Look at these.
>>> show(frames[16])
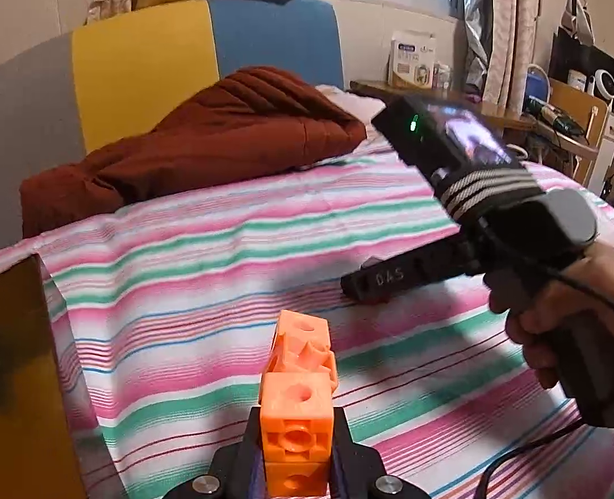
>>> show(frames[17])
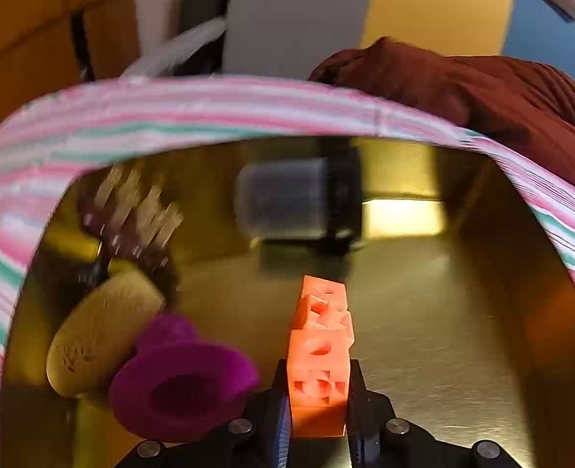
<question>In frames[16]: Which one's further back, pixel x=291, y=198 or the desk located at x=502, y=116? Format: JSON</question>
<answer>{"result": "desk located at x=502, y=116"}</answer>
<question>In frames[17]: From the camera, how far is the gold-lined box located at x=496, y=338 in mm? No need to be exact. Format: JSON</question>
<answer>{"result_mm": 136}</answer>
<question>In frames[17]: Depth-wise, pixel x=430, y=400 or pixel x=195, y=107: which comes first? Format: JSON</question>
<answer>{"result": "pixel x=430, y=400"}</answer>
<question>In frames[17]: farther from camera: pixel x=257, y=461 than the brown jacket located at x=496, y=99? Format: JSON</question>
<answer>{"result": false}</answer>
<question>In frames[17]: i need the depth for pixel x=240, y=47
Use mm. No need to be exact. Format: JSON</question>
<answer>{"result_mm": 734}</answer>
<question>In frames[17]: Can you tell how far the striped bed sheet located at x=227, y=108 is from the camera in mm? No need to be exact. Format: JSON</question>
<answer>{"result_mm": 279}</answer>
